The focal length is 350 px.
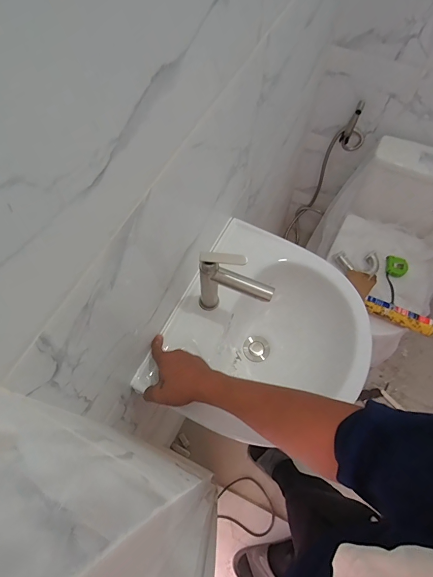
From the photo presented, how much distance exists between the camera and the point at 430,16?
3.072ft

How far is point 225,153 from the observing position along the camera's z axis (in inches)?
23.04

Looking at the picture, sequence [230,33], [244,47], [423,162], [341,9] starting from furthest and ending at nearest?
[423,162], [341,9], [244,47], [230,33]

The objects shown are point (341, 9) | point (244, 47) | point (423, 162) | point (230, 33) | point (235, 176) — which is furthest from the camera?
point (423, 162)

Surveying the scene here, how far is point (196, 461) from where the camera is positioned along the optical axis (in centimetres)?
126.2

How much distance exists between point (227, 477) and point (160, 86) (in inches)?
49.10

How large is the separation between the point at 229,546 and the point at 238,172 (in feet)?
3.81

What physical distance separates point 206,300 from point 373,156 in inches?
32.15

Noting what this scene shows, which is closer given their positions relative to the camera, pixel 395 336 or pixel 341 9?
pixel 341 9

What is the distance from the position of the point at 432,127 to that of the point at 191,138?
99.8 cm

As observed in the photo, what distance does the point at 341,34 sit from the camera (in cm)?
94.8

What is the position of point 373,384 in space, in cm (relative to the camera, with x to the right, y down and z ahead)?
(62.8, 38.3, 138.4)

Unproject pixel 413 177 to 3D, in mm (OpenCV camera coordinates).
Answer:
(613, -347, 1078)

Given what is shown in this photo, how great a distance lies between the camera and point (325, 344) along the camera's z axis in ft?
2.22

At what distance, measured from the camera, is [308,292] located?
0.69 metres

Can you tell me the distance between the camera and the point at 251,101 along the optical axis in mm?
586

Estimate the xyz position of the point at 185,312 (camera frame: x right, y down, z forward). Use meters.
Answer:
(-0.060, 0.046, 0.661)

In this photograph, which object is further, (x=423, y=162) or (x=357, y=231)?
(x=357, y=231)

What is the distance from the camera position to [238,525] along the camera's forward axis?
1.16 meters

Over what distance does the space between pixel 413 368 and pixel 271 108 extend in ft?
3.91

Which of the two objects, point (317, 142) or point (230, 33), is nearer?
point (230, 33)

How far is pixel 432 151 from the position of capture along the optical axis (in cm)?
102.8

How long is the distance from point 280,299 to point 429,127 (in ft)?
2.74
